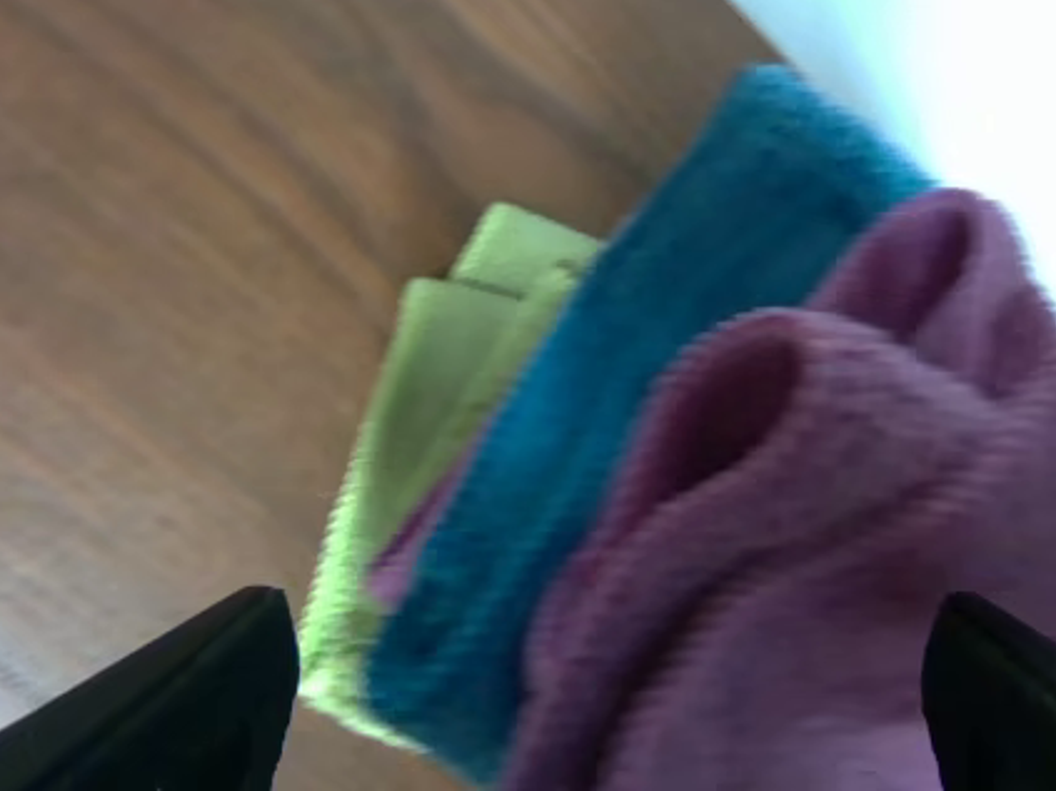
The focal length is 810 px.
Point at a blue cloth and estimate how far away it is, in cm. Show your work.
Position in the image: (787, 178)
Edges: (394, 724), (844, 113)
Apparent size = √((844 - 394)² + (724 - 113)²) = 759 px
Physical size ≈ 12.5 cm
Depth = focal length · physical size / apparent size = 810 · 12.5 / 759 = 13.3 cm
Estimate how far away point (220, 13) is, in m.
0.203
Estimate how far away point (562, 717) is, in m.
0.100
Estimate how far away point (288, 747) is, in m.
0.184
